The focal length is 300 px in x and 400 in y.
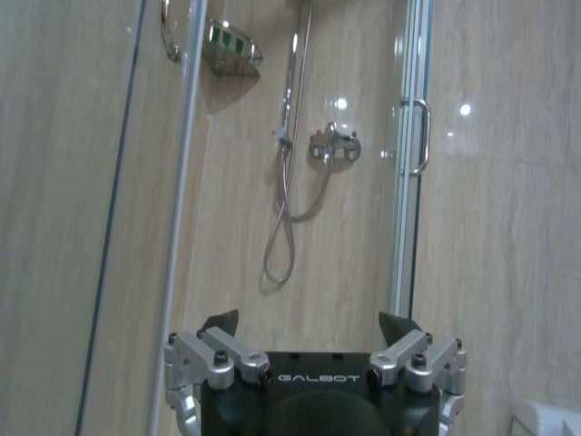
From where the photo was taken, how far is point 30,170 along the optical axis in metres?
0.45

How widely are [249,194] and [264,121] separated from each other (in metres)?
0.25

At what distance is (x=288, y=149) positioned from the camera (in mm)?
1205

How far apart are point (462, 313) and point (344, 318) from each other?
40.4cm

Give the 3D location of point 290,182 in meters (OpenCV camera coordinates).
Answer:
(-0.026, -0.115, 1.198)

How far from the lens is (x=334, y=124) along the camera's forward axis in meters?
1.19

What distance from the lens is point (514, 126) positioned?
1075 millimetres

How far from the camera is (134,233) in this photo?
0.41m

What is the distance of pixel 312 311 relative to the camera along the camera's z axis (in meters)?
1.11

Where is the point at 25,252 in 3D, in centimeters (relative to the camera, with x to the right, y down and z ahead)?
(-40.3, 3.7, 43.4)

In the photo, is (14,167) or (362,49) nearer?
(14,167)

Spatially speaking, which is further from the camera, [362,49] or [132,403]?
[362,49]

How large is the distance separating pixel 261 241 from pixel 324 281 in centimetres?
27.5

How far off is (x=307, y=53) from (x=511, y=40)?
78.1 cm

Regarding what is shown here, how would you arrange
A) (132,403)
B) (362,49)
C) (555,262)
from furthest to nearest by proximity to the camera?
1. (362,49)
2. (555,262)
3. (132,403)

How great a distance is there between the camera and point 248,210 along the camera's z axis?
121.0cm

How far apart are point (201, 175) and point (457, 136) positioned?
3.384 ft

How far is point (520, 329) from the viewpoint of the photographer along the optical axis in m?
0.98

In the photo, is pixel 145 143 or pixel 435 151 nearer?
pixel 145 143

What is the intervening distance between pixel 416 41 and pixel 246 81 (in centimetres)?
76.7

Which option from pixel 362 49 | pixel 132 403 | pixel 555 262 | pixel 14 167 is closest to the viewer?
pixel 132 403

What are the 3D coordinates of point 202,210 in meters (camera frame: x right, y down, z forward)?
(-0.397, -0.031, 1.250)

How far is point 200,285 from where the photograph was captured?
3.953 ft
